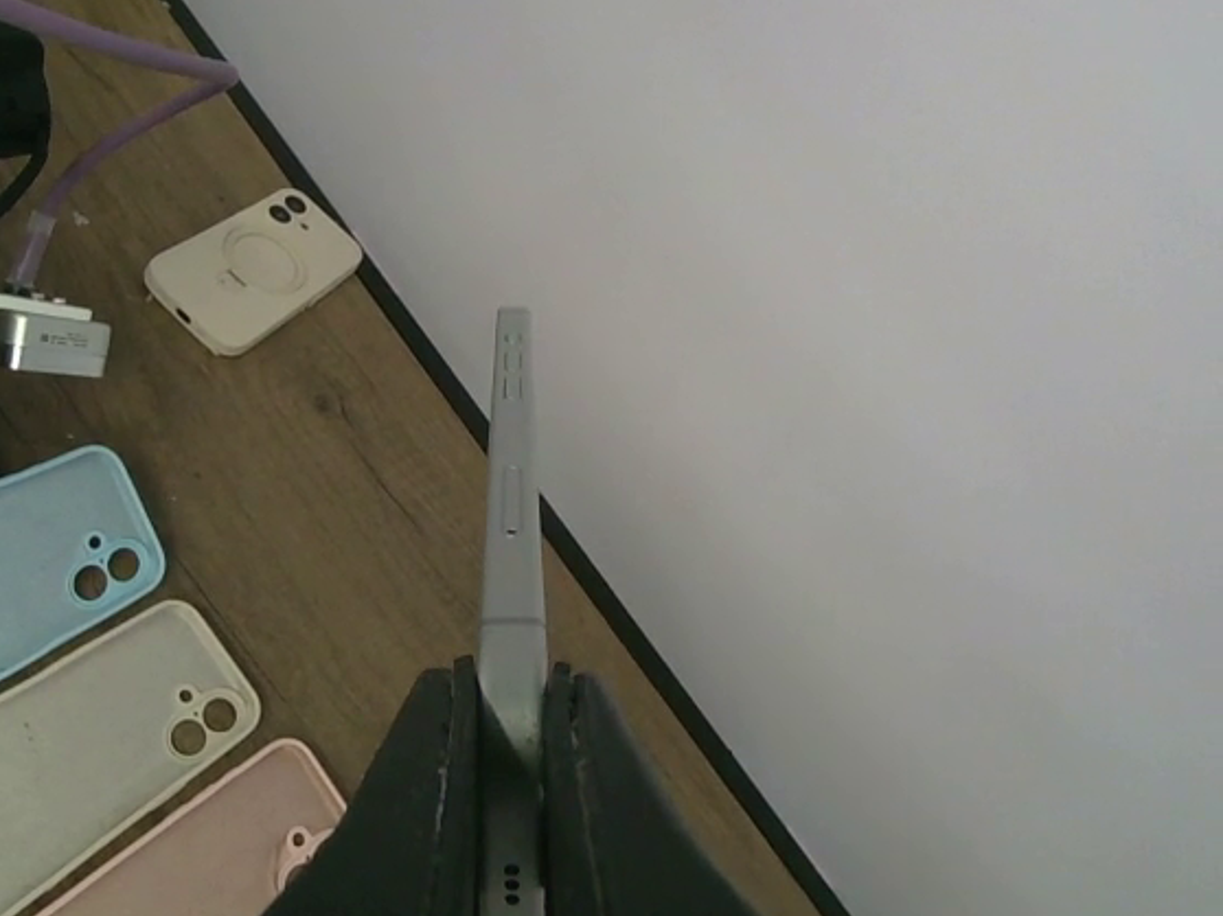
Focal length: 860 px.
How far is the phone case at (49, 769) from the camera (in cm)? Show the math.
Physical span ≈ 7.4 cm
Opposite edges: (2, 695), (99, 847)
Span in pixels = √((99 − 2)² + (847 − 695)²) = 180 px
Depth = focal length × physical span / span in pixels = 860 × 7.4 / 180 = 35.4 cm
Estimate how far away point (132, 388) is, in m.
0.47
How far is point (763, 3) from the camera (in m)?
0.43
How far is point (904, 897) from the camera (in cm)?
56.5
